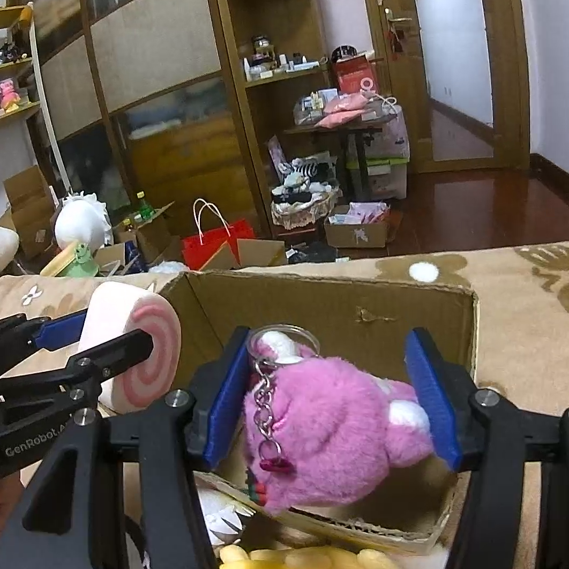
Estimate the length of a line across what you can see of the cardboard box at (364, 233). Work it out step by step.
True span ≈ 23.4 cm
Endpoints: (325, 234), (387, 233)
Span in pixels = √((387 - 325)² + (234 - 233)²) = 62 px
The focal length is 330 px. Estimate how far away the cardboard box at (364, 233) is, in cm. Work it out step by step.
Depth = focal length · true span / span in pixels = 330 · 23.4 / 62 = 124.5 cm
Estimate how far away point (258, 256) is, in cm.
91.2
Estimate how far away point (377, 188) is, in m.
1.528
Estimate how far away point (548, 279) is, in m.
0.319
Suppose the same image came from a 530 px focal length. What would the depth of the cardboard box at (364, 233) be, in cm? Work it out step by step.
Depth = focal length · true span / span in pixels = 530 · 23.4 / 62 = 200.0 cm
